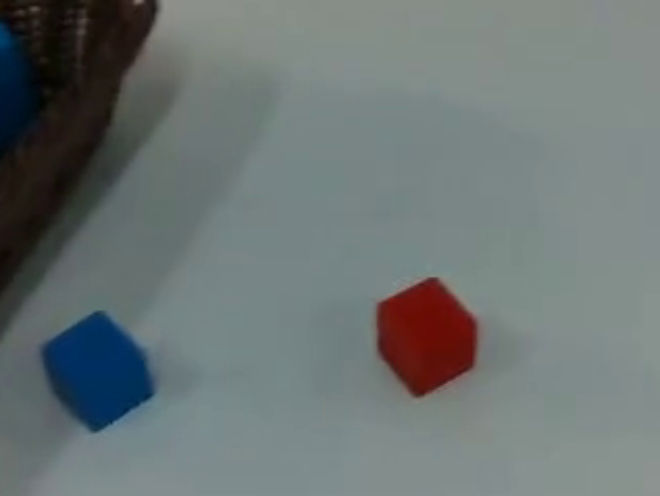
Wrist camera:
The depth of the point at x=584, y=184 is 576 millimeters.
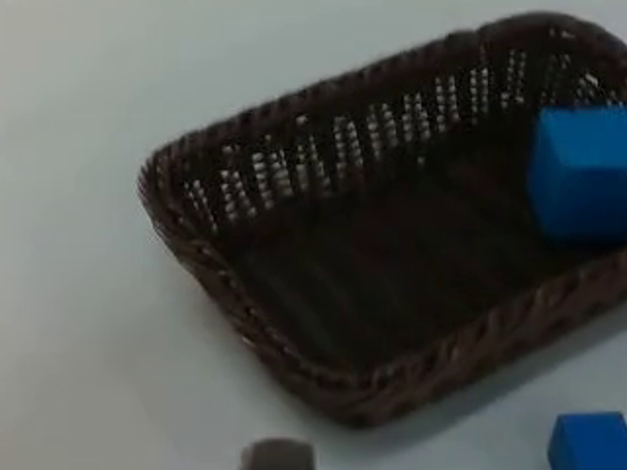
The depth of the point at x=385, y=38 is 811 millimeters.
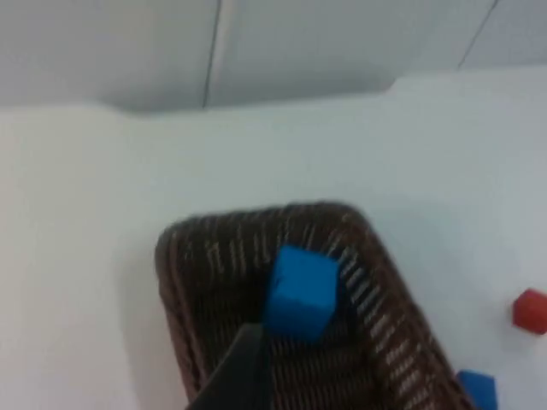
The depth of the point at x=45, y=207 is 488 millimeters.
